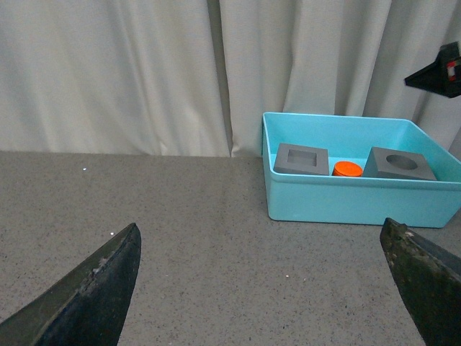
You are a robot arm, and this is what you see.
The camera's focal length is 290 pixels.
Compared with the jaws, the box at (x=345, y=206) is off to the right.
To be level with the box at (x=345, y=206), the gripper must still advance 29.5 centimeters.
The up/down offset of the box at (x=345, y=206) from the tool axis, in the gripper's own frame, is 20.3 centimeters down.
